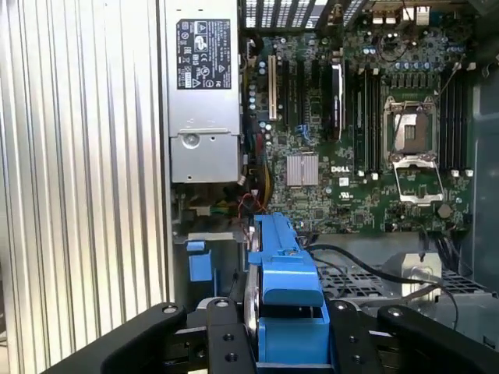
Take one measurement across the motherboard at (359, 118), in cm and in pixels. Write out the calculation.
Physical span ≈ 30.2 cm
Edge pixels: (358, 231), (361, 17)
Apparent span = √((361 - 358)² + (231 - 17)²) = 214 px
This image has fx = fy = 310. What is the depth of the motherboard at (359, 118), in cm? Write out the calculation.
Depth = focal length · physical span / apparent span = 310 · 30.2 / 214 = 43.7 cm
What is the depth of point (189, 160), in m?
0.289
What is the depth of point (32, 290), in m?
0.465
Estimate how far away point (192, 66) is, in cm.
28.2
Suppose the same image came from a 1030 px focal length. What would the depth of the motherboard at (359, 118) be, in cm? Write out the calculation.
Depth = focal length · physical span / apparent span = 1030 · 30.2 / 214 = 145.4 cm
